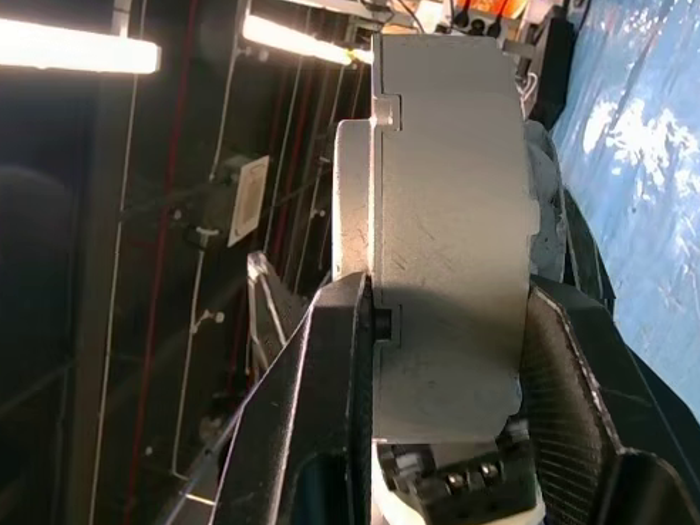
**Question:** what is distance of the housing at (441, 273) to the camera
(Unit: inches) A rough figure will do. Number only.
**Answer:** 4

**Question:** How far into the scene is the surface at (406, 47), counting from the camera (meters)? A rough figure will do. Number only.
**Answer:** 0.11

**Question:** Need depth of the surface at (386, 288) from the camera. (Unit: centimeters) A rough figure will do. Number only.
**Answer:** 9

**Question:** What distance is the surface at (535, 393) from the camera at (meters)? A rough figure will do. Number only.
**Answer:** 0.08

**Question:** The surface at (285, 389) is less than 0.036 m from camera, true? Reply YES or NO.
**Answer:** NO

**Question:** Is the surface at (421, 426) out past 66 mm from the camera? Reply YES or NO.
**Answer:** YES

